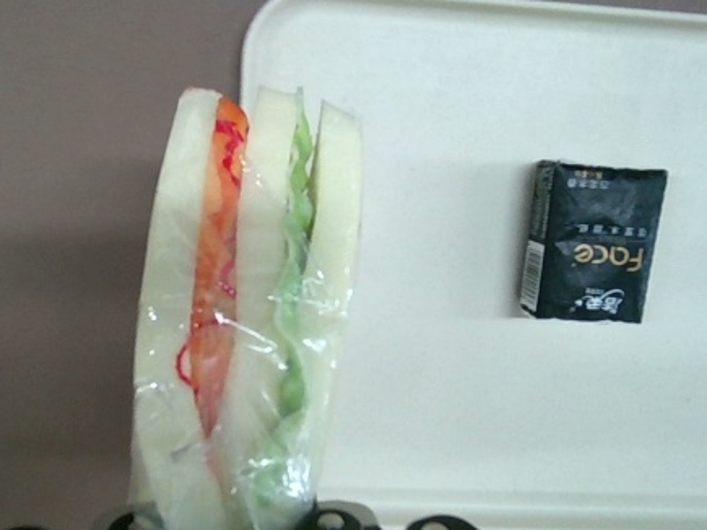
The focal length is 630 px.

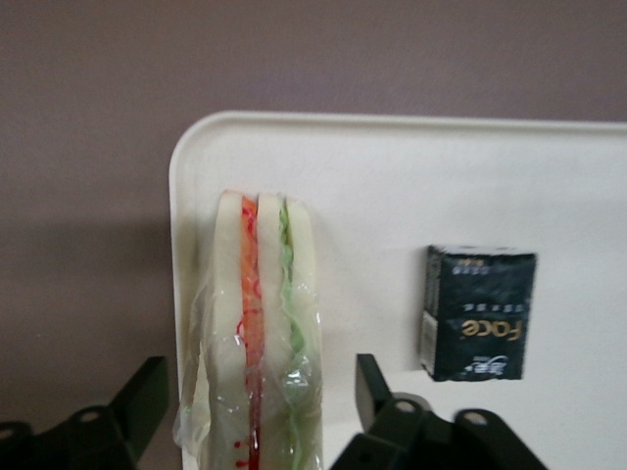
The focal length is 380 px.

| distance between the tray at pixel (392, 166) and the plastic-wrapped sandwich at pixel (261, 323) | 11.7 centimetres |
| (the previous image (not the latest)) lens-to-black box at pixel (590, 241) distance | 29.5 centimetres |
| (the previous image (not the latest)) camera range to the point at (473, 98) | 30.5 centimetres |
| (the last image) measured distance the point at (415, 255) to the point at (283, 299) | 9.2 centimetres |
